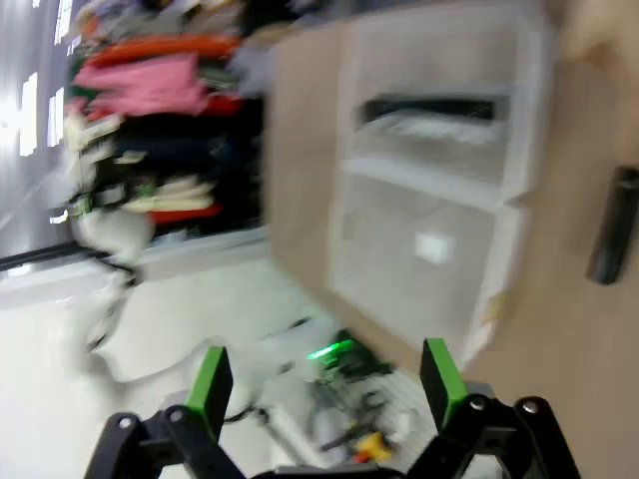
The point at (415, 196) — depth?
Its depth is about 52.7 cm.
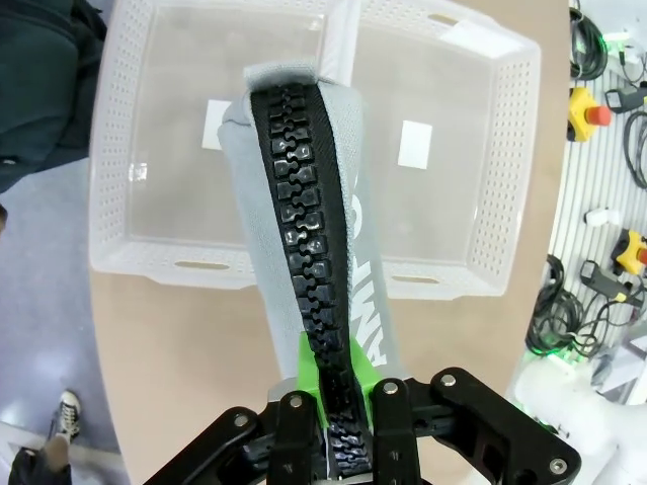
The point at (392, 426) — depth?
Its depth is about 8.5 cm.
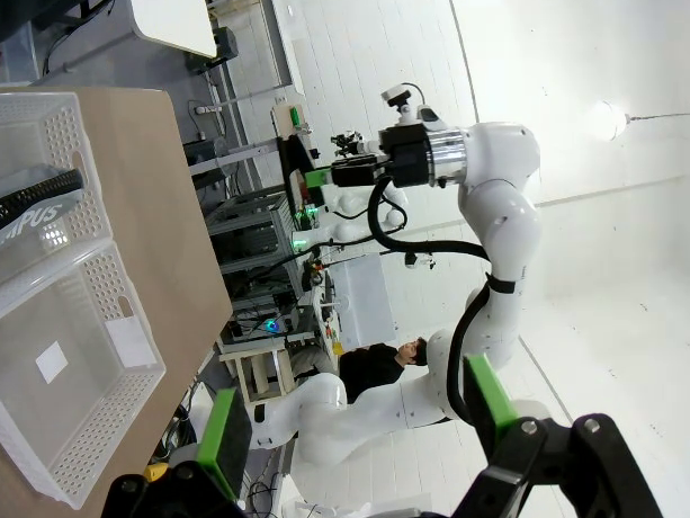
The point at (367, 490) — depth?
Its depth is about 224.7 cm.
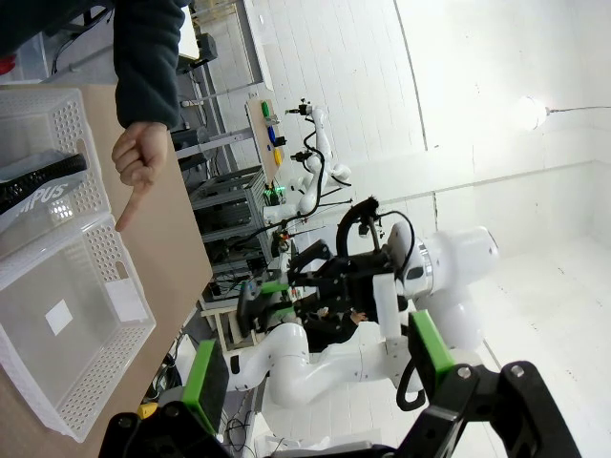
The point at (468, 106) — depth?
Its depth is about 329.6 cm.
